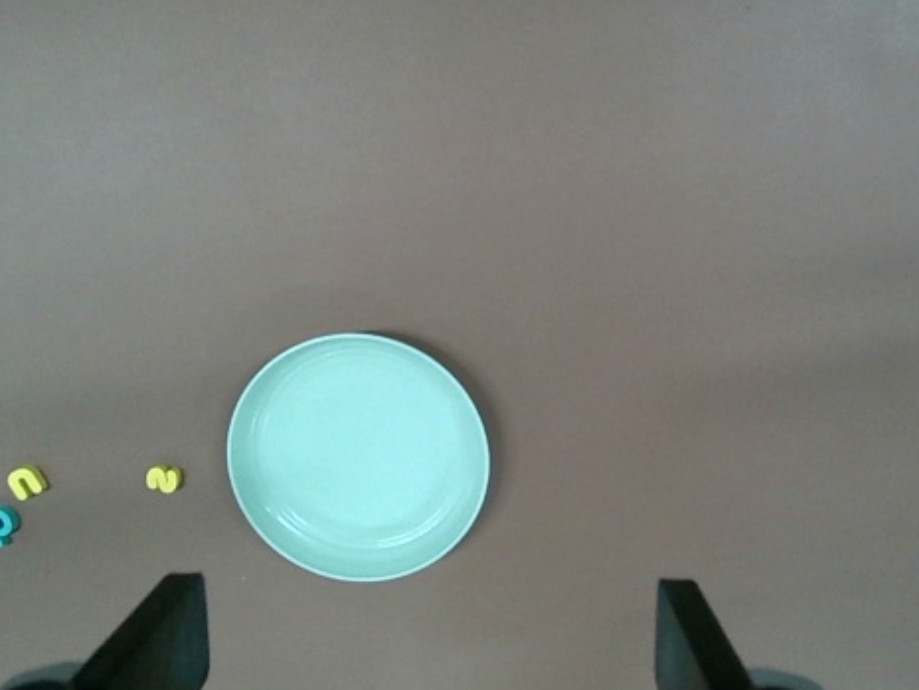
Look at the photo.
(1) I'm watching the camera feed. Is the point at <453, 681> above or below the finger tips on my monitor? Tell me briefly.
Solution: The point at <453, 681> appears below the finger tips in the frame.
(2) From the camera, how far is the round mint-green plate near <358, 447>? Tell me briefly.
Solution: Approximately 59.2 centimetres.
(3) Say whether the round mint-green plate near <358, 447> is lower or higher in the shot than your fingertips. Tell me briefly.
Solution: The round mint-green plate near <358, 447> is higher in the shot.
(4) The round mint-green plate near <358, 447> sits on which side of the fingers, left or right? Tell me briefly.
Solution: Confirmed: left.
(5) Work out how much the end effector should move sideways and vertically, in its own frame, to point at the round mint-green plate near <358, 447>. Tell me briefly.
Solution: Shift 8.6 centimetres left and 9.0 centimetres down.
